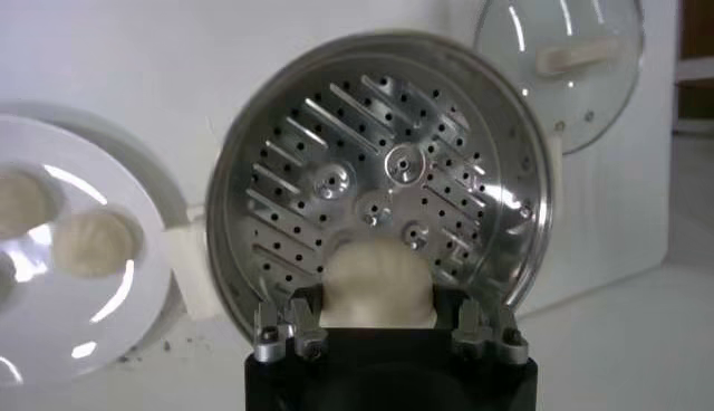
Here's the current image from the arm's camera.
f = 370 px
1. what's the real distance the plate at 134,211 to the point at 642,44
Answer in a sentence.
In the real scene, the plate at 134,211 and the point at 642,44 are separated by 29.7 in, point to point.
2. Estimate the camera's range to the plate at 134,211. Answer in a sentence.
The plate at 134,211 has a depth from the camera of 17.0 in.
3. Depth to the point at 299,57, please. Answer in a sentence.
The distance between the camera and the point at 299,57 comes out to 10.0 in.
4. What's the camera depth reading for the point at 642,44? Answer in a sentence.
The point at 642,44 is at a depth of 21.8 in.
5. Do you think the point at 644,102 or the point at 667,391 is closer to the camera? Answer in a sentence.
Looking at the point at 644,102 and the point at 667,391, the camera sits closer to the point at 667,391.
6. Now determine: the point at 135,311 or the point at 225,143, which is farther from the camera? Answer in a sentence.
As for the point at 135,311 and the point at 225,143, the farther away is the point at 135,311.
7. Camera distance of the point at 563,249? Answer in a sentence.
The distance from the camera to the point at 563,249 is 24.1 in.
